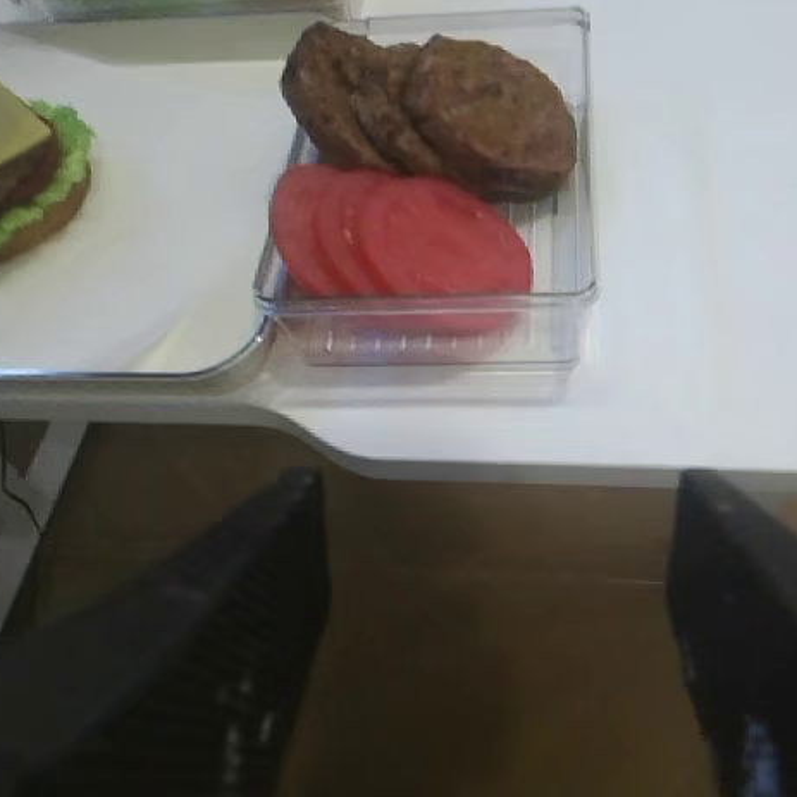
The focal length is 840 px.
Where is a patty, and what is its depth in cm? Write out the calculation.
Position in the image: (494, 117)
Endpoints: (409, 81), (574, 163)
Size in pixels = sqrt((574 - 409)^2 + (163 - 81)^2) = 184 px
Actual size ≈ 8.5 cm
Depth = focal length * actual size / size in pixels = 840 * 8.5 / 184 = 38.8 cm
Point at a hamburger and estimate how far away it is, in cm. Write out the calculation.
Position in the image: (18, 155)
Endpoints: (20, 98), (20, 253)
Size in pixels = 253 - 98 = 155 px
Actual size ≈ 7.6 cm
Depth = focal length * actual size / size in pixels = 840 * 7.6 / 155 = 41.2 cm
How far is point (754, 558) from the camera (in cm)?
9.1
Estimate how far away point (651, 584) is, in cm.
117.1
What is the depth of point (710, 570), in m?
0.10
